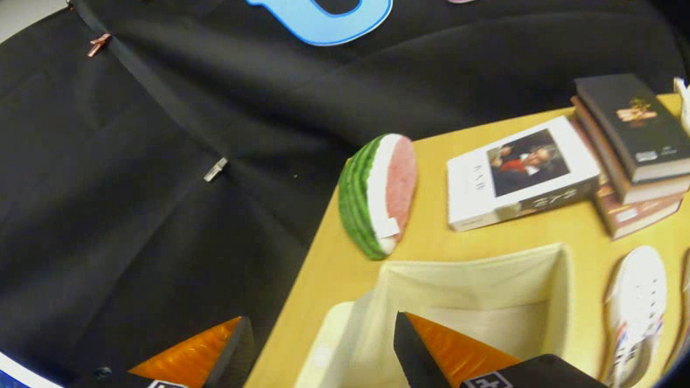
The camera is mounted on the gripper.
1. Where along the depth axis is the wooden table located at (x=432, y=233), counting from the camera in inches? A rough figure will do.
That's 20 in.
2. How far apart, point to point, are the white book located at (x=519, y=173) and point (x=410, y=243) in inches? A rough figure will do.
That's roughly 10 in.
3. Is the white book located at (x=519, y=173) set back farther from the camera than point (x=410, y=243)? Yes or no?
no
